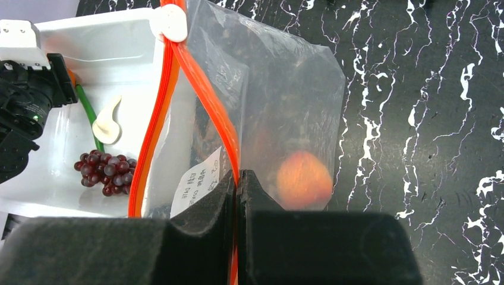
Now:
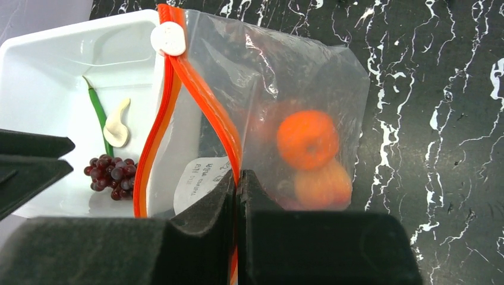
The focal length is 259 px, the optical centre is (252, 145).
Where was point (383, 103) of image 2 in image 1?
[366, 101]
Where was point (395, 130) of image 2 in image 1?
[377, 126]
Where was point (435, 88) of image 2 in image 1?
[414, 88]
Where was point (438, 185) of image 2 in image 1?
[414, 176]
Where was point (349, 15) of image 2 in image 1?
[338, 18]
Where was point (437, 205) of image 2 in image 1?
[413, 195]
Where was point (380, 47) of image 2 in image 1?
[365, 49]
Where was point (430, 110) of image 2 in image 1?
[408, 108]
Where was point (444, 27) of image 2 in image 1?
[422, 32]
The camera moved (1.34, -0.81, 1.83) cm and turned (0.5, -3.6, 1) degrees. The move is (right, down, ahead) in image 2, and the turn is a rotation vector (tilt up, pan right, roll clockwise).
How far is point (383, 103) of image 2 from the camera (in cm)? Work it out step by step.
Match in image 1: (366, 101)
Lens distortion: small
Without the rotation = (366, 101) rotated by (-0.5, 3.6, -1) degrees = (385, 100)
Shift in y = 100 - 103 = -3 px, too small to triangulate
Depth by eye ~ 36.2 cm
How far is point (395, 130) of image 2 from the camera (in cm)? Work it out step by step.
Match in image 1: (377, 126)
Lens distortion: small
Without the rotation = (377, 126) rotated by (-0.5, 3.6, -1) degrees = (397, 125)
Shift in y = 125 - 130 = -5 px, too small to triangulate
Depth by eye ~ 35.3 cm
